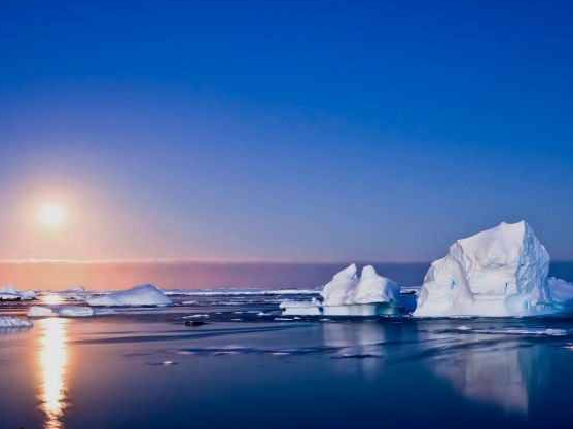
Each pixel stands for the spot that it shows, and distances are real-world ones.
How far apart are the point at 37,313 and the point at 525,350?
2648 centimetres

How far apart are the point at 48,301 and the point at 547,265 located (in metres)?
47.9

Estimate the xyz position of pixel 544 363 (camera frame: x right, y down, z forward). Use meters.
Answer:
(5.13, 2.97, 12.15)

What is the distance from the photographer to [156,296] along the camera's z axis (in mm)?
47849

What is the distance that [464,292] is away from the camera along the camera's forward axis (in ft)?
89.6

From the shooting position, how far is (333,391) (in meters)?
9.54

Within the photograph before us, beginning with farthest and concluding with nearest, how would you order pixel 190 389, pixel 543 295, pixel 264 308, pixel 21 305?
pixel 21 305, pixel 264 308, pixel 543 295, pixel 190 389

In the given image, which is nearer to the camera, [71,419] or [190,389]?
[71,419]

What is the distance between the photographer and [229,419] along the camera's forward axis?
25.5 feet

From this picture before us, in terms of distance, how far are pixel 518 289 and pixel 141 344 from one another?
54.3 ft

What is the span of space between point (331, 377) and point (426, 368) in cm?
206

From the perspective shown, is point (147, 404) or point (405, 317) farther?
point (405, 317)

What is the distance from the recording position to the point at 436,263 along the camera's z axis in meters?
28.4

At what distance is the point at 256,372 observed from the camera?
1155 centimetres

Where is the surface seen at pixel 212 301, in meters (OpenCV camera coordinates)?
(-6.73, 7.95, 55.33)

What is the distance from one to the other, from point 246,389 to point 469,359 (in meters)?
5.46

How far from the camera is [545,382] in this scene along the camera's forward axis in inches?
397

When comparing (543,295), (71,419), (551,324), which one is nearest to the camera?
(71,419)

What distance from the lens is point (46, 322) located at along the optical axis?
27861 mm

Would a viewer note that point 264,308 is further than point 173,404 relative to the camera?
Yes

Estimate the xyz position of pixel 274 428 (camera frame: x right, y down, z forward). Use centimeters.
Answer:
(-15, 256, 726)

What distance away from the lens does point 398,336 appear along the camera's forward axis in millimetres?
18636

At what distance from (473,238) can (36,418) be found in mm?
21814
